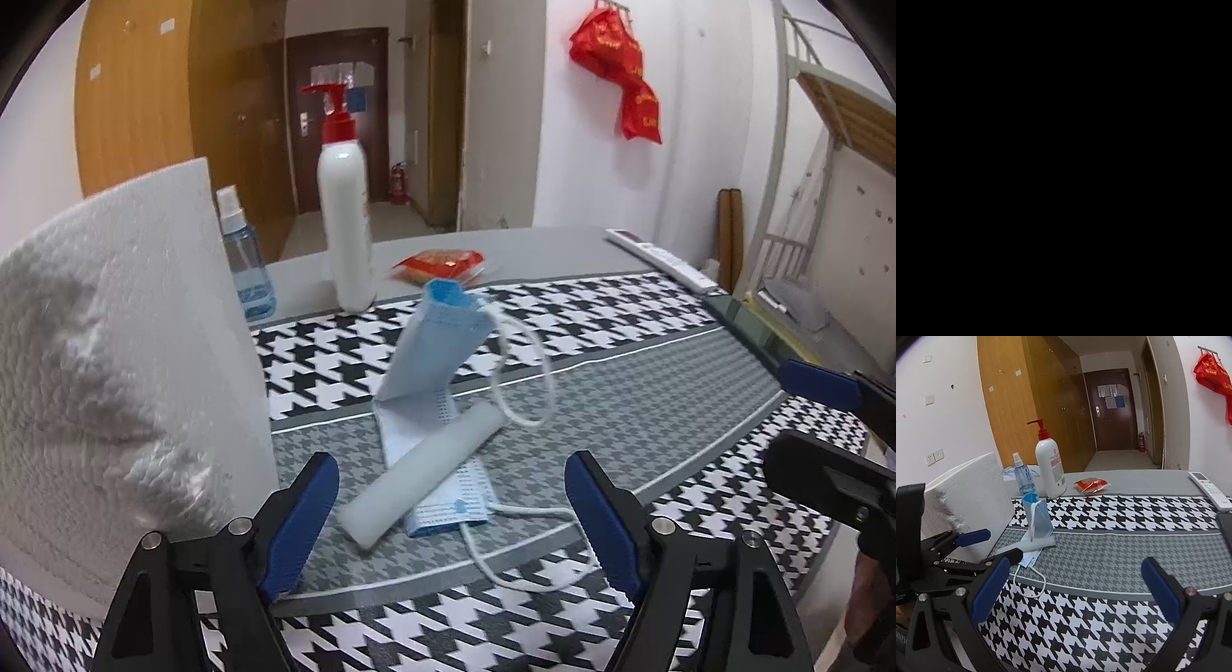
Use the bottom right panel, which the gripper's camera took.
<question>Depth to the spot at pixel (1026, 618), please.
(A) 7.5 cm
(B) 15.4 cm
(C) 10.7 cm
(D) 22.2 cm</question>
<answer>(B) 15.4 cm</answer>
<question>camera to the spot at pixel (1097, 382) distance pls
(A) 279.9 cm
(B) 496.2 cm</question>
<answer>(A) 279.9 cm</answer>
<question>Let me know the depth of the spot at pixel (1196, 539).
(A) 18.4 cm
(B) 9.0 cm
(C) 4.4 cm
(D) 37.9 cm</question>
<answer>(A) 18.4 cm</answer>
<question>How far is the spot at pixel (1122, 471) from where the picture was taken?
(A) 46.3 cm
(B) 11.0 cm
(C) 22.5 cm</question>
<answer>(A) 46.3 cm</answer>
